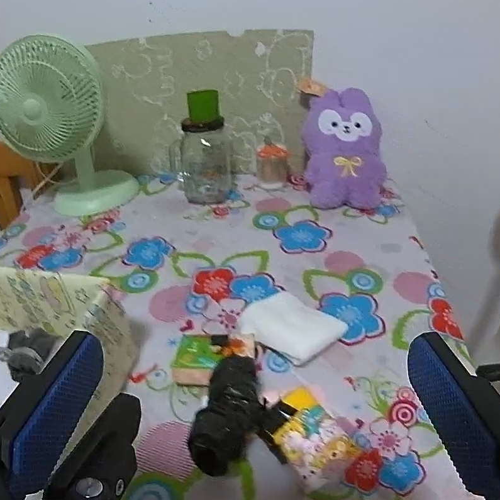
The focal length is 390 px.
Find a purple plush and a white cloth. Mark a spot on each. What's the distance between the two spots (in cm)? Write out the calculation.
Purple plush: at (346, 172), depth ≈ 59.8 cm
White cloth: at (280, 319), depth ≈ 37.0 cm
Offset in the image plane ≈ 21.3 cm
Depth offset = 59.8 - 37.0 = 22.8 cm
Straight-line distance = sqrt(offset in the image plane^2 + depth offset^2) = sqrt(21.3^2 + 22.8^2) = 31.2 cm
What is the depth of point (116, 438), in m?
0.099
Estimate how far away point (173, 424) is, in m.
0.295
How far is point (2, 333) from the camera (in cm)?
36.3
